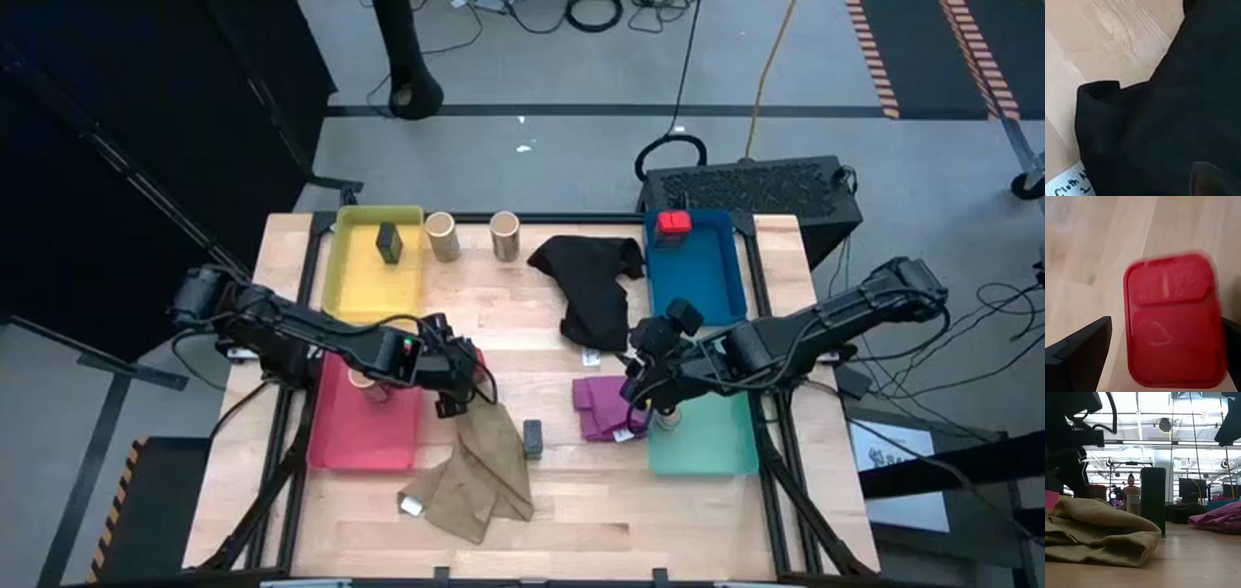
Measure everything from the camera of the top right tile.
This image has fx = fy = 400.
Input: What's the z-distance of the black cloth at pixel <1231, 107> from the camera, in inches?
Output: Approximately 12.3 in
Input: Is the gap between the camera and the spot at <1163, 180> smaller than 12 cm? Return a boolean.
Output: False
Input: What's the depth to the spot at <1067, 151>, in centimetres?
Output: Approximately 30.0 cm
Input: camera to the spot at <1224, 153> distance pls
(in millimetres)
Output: Approximately 294 mm
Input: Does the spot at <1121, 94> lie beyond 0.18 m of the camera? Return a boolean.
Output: True
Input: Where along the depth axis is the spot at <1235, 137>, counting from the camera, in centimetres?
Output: Approximately 30.4 cm
